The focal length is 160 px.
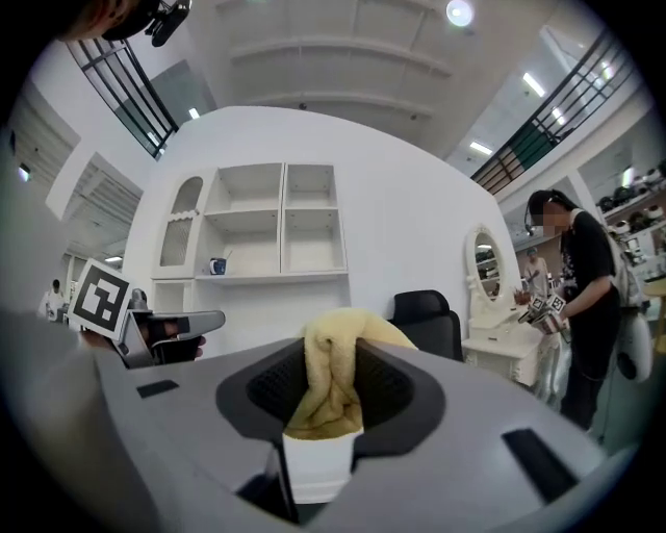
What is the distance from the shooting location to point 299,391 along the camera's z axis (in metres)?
0.086

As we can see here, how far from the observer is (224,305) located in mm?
784

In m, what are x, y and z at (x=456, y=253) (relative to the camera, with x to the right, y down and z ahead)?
(0.934, -0.077, 1.015)

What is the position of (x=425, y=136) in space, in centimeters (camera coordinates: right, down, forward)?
(256.0, -354.5, 330.1)

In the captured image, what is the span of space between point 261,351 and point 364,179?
123.9 cm

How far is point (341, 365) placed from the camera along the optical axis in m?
0.091

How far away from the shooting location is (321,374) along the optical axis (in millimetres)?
90

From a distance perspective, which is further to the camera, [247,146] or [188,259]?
[247,146]

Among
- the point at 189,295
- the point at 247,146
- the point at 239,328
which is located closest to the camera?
the point at 189,295

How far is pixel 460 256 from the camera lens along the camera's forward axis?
1014 millimetres

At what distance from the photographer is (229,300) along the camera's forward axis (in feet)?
2.615

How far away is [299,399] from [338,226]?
0.730 m

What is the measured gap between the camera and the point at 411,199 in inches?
42.78

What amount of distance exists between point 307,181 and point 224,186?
536 millimetres

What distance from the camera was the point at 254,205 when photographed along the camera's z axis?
3.039 feet

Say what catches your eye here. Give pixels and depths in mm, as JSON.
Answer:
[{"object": "bunched yellow cloth", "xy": [335, 359], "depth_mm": 92}]

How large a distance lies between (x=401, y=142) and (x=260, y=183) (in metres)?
1.456

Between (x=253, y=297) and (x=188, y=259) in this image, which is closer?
(x=188, y=259)
